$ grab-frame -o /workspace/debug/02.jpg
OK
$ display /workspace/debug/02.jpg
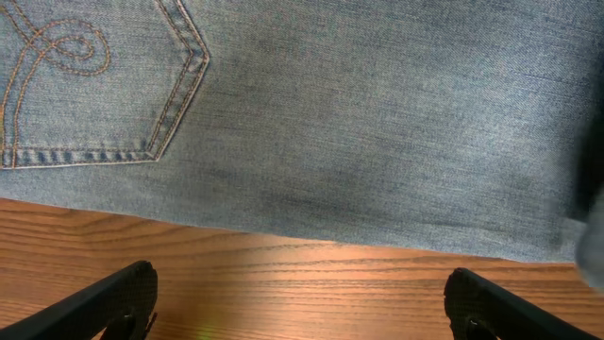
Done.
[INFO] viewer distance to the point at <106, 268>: 23 cm
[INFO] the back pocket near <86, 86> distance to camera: 16 cm
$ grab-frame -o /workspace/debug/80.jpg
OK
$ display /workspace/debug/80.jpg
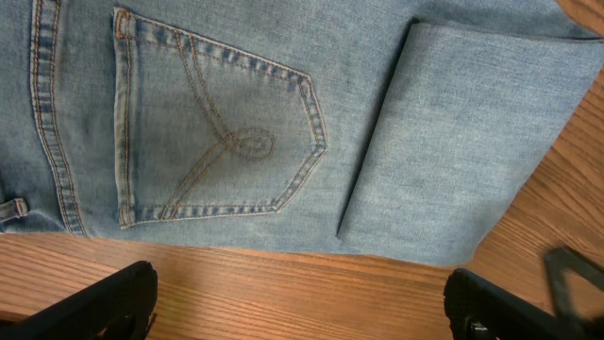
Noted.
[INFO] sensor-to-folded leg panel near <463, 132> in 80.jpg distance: 23 cm
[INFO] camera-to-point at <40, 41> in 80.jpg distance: 17 cm
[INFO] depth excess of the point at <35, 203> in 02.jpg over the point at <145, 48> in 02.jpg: 4 cm
